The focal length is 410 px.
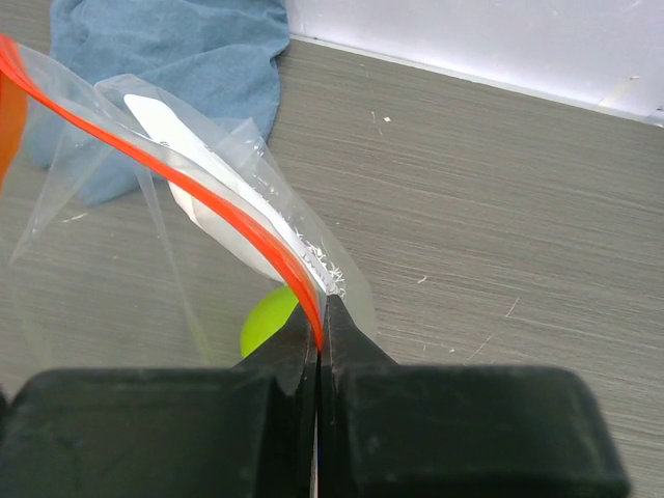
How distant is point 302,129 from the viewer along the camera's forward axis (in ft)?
1.54

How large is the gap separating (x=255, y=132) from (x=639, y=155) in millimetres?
483

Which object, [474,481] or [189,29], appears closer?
[474,481]

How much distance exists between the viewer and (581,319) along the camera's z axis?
401 mm

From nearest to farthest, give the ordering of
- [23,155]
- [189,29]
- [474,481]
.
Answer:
1. [474,481]
2. [23,155]
3. [189,29]

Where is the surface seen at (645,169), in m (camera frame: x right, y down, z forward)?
(0.400, -0.105, 0.505)

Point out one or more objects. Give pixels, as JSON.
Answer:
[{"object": "red-orange zipper", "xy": [213, 201]}]

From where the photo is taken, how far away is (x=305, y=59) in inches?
20.59

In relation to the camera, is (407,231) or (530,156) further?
(530,156)

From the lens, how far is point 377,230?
0.42m

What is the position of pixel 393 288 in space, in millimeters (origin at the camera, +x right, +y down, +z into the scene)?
(65, 34, 393)

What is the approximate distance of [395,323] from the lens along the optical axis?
1.240 feet

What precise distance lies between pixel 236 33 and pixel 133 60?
124 mm

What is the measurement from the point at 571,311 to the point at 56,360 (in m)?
0.47

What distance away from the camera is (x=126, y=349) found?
1.118 ft

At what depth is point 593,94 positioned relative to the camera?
562 millimetres

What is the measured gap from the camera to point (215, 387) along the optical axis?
3.4 cm

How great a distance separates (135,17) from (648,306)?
0.65 meters
